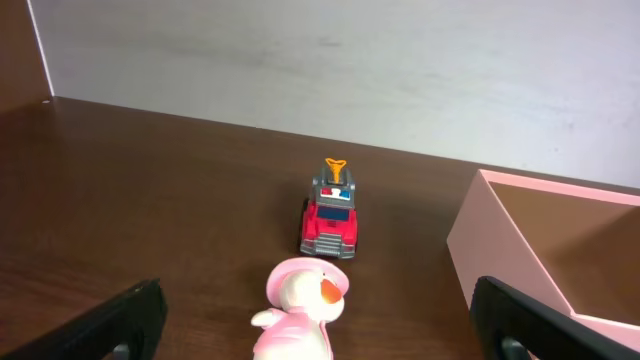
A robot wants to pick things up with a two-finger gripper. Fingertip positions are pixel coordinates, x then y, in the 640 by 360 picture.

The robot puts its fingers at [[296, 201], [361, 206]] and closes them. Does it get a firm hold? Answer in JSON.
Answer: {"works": true}

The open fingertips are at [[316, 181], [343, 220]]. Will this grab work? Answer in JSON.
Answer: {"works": false, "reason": "finger_hits_object"}

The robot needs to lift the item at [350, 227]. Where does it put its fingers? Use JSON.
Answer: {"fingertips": [[299, 200], [359, 207]]}

